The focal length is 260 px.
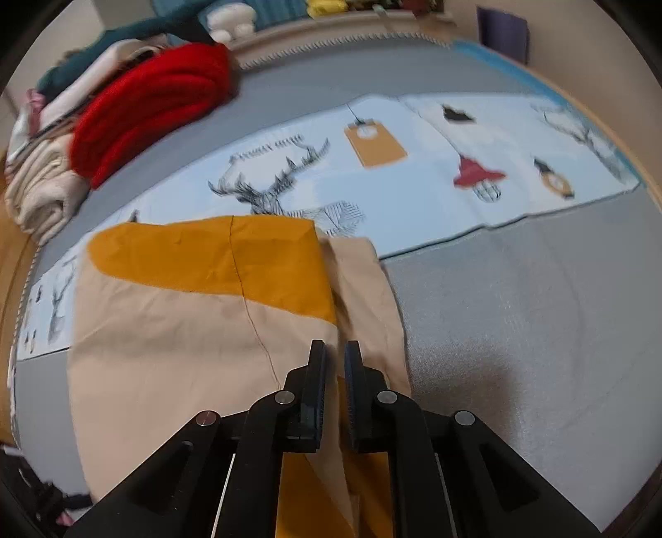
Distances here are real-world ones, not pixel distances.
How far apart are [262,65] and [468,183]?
927 mm

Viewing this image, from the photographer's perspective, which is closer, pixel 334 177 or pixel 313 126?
pixel 334 177

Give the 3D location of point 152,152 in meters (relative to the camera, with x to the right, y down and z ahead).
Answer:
(-0.476, -0.337, 0.492)

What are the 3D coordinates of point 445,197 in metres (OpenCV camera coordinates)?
(0.116, -0.085, 0.237)

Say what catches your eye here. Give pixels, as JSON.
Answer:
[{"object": "pale blue printed band", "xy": [414, 166]}]

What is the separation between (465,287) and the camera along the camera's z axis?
0.191m

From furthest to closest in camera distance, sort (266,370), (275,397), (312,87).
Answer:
(312,87)
(266,370)
(275,397)

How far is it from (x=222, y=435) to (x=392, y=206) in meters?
0.236

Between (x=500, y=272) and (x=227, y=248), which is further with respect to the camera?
(x=500, y=272)

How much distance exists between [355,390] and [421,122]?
37.1 centimetres

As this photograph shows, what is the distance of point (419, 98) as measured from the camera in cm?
35.0

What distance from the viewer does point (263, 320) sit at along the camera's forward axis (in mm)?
142

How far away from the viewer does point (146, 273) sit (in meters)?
0.156

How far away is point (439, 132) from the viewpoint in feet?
0.957

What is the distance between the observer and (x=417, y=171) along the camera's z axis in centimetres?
26.1

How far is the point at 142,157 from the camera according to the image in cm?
49.9

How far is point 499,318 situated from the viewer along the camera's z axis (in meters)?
0.172

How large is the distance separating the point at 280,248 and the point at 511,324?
0.603 feet
